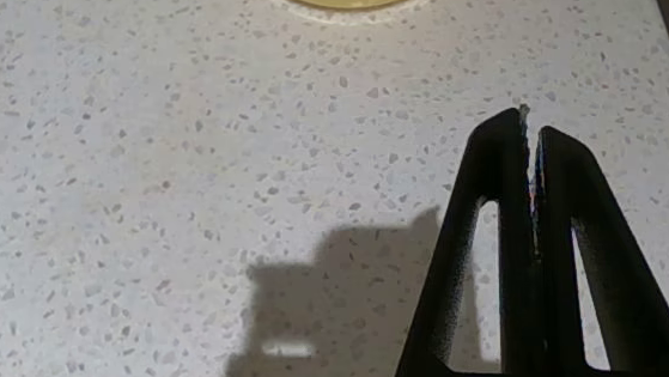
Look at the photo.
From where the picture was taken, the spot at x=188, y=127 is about 30.1 cm away.
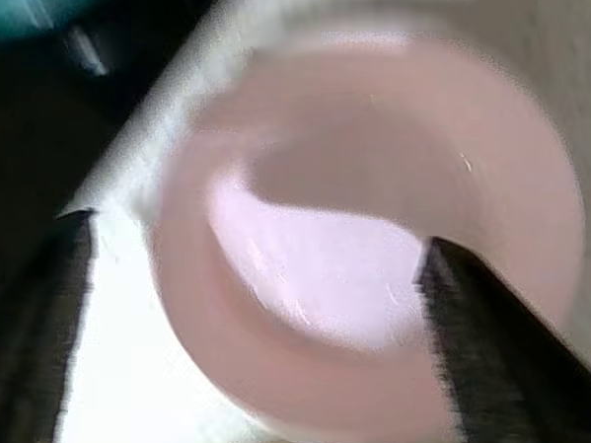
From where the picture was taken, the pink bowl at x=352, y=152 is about 21.6 cm away.
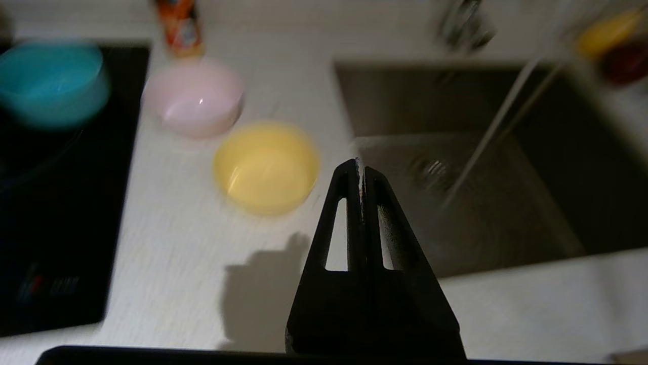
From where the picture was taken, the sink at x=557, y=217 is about 67.3 cm away.
